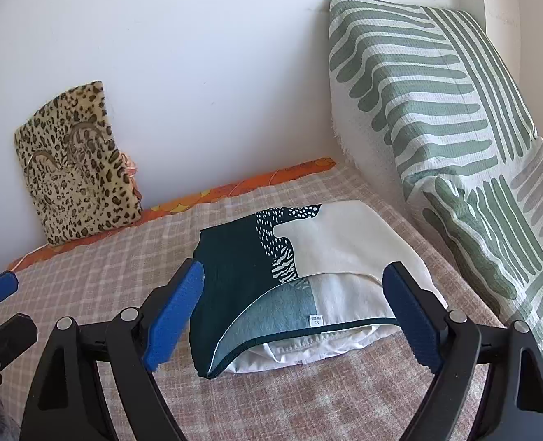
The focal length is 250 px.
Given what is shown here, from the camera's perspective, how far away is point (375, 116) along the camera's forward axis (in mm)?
471

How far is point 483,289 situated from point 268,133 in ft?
1.88

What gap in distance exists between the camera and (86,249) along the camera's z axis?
491 millimetres

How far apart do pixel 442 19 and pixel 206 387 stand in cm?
94.9

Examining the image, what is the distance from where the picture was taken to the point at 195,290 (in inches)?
4.01

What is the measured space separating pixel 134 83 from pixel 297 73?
39.9 cm

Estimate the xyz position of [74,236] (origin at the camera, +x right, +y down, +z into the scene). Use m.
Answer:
(-0.524, 0.054, 0.528)

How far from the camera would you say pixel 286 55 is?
1.690 ft

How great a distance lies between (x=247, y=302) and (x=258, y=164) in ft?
1.49

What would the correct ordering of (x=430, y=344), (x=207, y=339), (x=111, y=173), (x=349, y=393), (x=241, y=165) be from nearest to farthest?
(x=430, y=344) < (x=349, y=393) < (x=207, y=339) < (x=111, y=173) < (x=241, y=165)

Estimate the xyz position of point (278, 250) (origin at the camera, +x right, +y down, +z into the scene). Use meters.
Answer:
(0.009, 0.037, 0.316)

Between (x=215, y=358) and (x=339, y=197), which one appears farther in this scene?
(x=339, y=197)

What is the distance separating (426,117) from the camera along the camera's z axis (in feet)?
1.29

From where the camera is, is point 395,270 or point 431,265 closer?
point 395,270

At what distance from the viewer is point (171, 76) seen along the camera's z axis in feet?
1.60

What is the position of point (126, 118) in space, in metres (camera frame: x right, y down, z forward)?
(-0.360, -0.238, 0.513)

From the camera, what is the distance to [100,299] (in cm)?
36.7

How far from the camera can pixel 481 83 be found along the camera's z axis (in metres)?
0.41

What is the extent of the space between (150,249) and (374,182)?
0.48 meters

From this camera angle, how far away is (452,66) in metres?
0.41

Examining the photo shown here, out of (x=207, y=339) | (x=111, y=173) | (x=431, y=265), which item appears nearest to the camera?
(x=207, y=339)

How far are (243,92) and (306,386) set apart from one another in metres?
0.59
